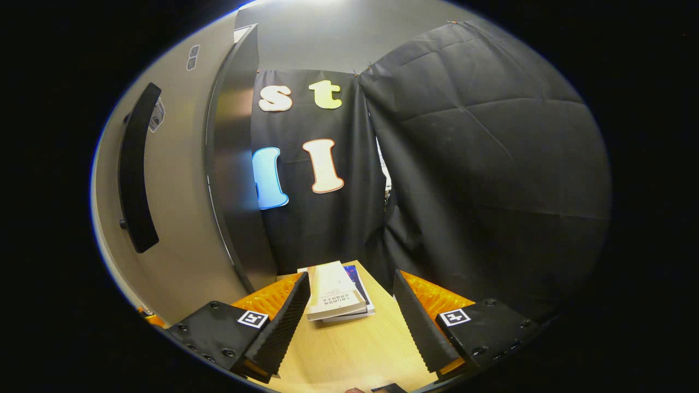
Operator: Calculate the distance from the point at (386, 201) to the point at (281, 317). Report lengths in cm.
Robot: 97.6
Operator: Which lies at a shorter distance from the camera: the point at (240, 87) or the point at (321, 297)?
Robot: point at (240, 87)
Operator: Need the camera-distance difference: the point at (333, 198) minus the point at (460, 99). Report lengths in cm.
Robot: 46.5
Operator: From this vantage point, how far off is the point at (315, 254) (cm)?
Robot: 85.2
